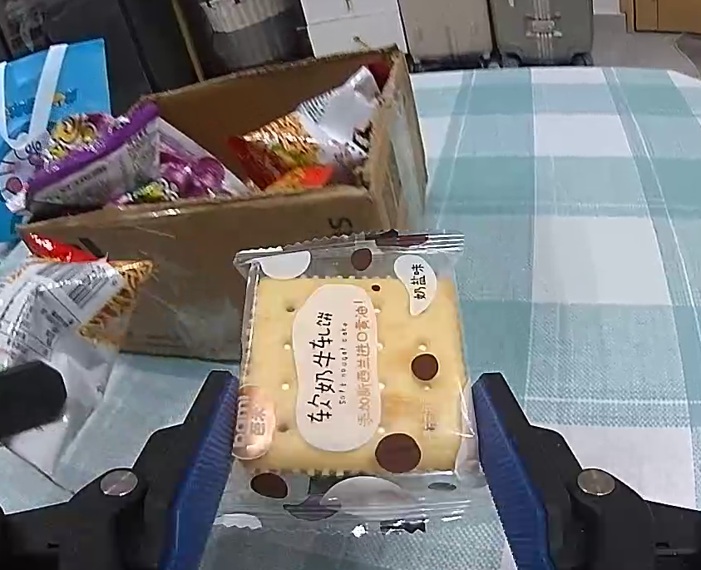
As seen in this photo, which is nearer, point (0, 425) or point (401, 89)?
point (0, 425)

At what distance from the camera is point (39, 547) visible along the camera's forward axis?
6.5 centimetres

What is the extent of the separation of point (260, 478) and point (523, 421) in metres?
0.06

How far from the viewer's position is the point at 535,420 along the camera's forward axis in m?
0.20

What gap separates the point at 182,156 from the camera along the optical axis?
10.41 inches

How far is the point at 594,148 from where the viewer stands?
346 millimetres

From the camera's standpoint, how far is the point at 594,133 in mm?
363

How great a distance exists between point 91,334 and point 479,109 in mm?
380

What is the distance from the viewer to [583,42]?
1.46 m

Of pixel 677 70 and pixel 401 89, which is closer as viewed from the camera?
pixel 401 89

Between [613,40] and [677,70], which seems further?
[613,40]

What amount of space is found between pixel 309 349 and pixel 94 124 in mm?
176

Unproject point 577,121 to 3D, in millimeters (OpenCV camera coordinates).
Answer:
(191, -136, 383)

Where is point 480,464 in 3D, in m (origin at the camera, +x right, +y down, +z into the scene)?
(0.031, 0.044, 0.115)

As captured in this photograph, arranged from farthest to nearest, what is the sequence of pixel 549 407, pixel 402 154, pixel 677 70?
1. pixel 677 70
2. pixel 402 154
3. pixel 549 407

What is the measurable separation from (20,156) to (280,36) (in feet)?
4.92

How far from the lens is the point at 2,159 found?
0.57m

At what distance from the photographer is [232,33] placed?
1.77 metres

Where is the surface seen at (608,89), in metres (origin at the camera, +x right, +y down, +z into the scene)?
(0.246, -0.184, 0.416)

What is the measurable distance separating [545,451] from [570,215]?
0.24m

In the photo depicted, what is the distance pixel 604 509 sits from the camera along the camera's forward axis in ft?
0.22

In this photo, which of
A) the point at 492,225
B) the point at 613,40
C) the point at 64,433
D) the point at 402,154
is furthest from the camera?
the point at 613,40

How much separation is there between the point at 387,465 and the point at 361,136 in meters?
0.19
